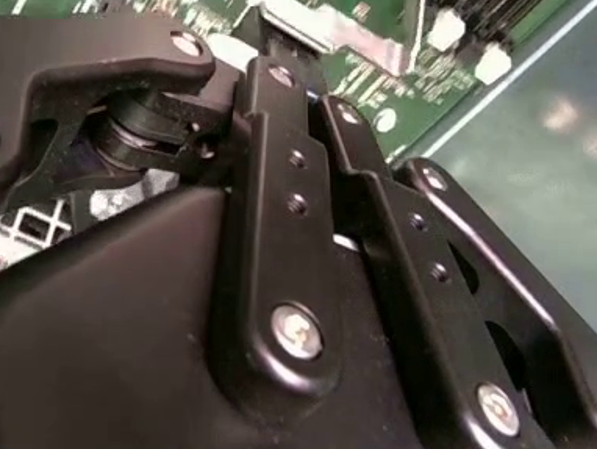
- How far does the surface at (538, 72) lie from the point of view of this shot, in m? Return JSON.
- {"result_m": 0.200}
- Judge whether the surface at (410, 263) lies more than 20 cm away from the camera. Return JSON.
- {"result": false}
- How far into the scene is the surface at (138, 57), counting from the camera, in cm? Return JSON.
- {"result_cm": 10.2}
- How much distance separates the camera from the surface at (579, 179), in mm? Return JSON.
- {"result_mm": 195}
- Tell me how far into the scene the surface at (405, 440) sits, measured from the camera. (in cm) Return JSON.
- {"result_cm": 7.8}
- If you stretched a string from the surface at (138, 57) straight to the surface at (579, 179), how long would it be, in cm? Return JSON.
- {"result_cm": 14.5}
